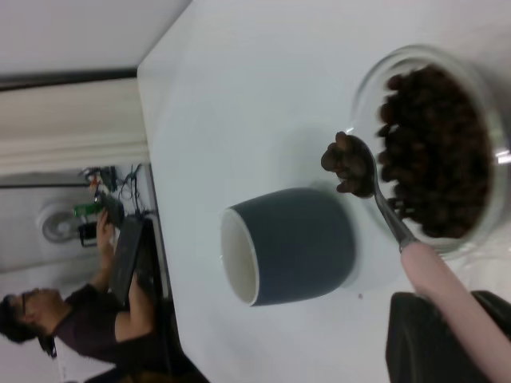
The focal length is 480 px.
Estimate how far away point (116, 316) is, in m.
1.945
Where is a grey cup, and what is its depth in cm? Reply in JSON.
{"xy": [288, 241], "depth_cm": 35.4}
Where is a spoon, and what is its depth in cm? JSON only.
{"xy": [483, 341], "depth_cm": 11.1}
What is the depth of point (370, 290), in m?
0.379
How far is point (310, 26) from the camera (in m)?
0.391
